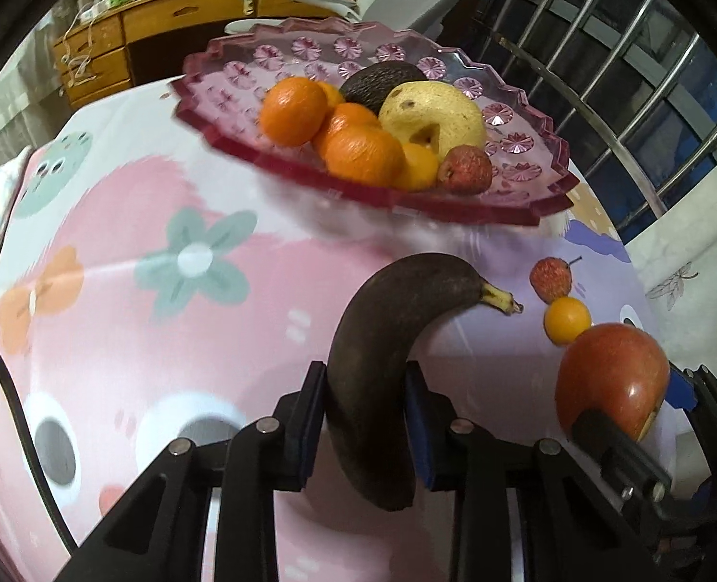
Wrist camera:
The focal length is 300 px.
| estimated depth of the blackened banana at <386, 355> | 110 mm |
| viewer distance to the point at <504, 310> | 165 mm |
| the point at <429, 461> depth from viewpoint | 66 mm |
| closest between the point at <398, 186> and the point at <380, 326> | The point at <380, 326> |
| the point at <559, 270> z distance from camera | 163 mm |
| depth of the point at <275, 88> | 133 mm |
| the point at <260, 316> depth from viewpoint | 140 mm |
